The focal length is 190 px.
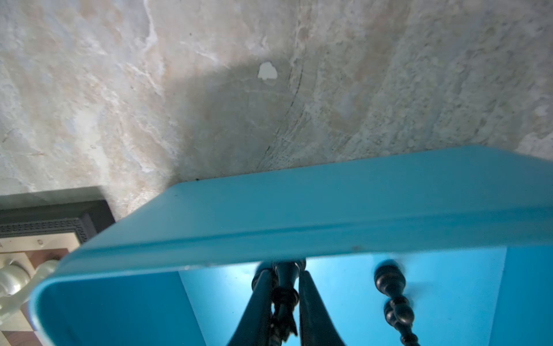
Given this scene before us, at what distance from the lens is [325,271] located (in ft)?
0.372

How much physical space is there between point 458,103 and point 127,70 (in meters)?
0.152

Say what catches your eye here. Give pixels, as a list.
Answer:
- blue tray (329, 203)

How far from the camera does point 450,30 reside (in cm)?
7.6

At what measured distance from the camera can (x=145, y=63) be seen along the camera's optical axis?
0.092m

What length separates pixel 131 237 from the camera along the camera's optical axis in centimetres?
6.1

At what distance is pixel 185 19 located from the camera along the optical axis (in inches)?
3.34

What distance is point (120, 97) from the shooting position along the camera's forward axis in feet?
0.322

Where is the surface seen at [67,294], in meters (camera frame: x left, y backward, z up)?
(0.074, -0.067, -0.040)

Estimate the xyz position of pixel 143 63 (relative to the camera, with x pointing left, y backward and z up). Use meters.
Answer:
(0.066, -0.092, 0.047)

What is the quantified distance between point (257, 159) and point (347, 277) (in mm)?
82

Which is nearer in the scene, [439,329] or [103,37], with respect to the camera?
[103,37]

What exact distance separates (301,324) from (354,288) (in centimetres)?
5.6

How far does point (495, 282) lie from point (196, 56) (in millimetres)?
185

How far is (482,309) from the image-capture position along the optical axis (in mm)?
109

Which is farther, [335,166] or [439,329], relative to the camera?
[439,329]

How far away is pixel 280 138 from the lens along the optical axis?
96 mm
